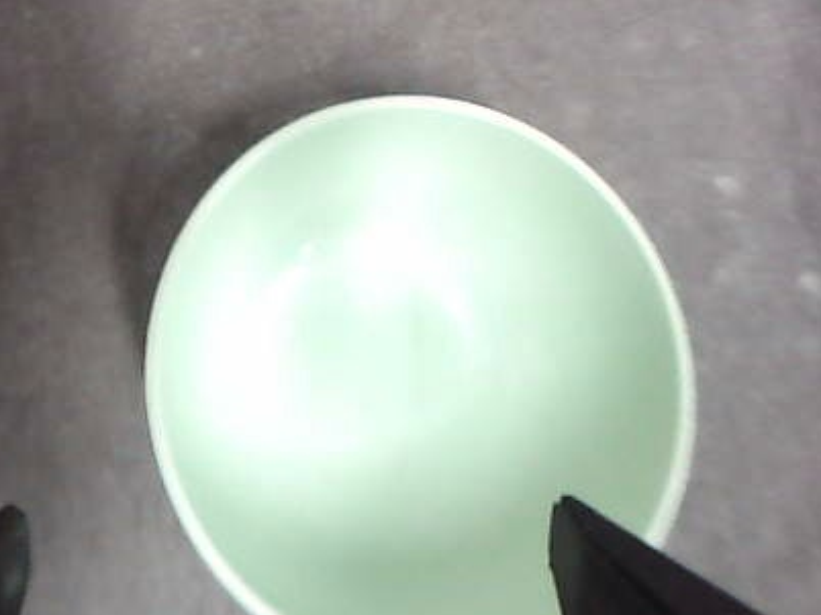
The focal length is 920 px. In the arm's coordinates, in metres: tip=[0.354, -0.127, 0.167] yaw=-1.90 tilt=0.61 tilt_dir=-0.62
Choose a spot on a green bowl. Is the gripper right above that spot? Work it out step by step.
Green bowl: pixel (415, 336)
Going straight down, the gripper lands at: (220, 526)
Gap right in the image ≈ 0.062 m
Gap up in the image ≈ 0.054 m
Image right, in the arm's axes = (cos(yaw), sin(yaw)) = (cos(-1.90), sin(-1.90)) = (-0.323, -0.946)
Image up, in the arm's axes = (-sin(yaw), cos(yaw)) = (0.946, -0.323)
Move = gap right × image right + gap up × image up = 0.062 × (-0.323, -0.946) + 0.054 × (0.946, -0.323) = (0.031, -0.076) m
Target = tip + move = (0.354, -0.127) + (0.031, -0.076) = (0.385, -0.203) m
Length of the move = √(0.031² + (-0.076)²) = 0.082 m
Lined up (within 0.02 m)? 0.082 ≥ 0.02, so no
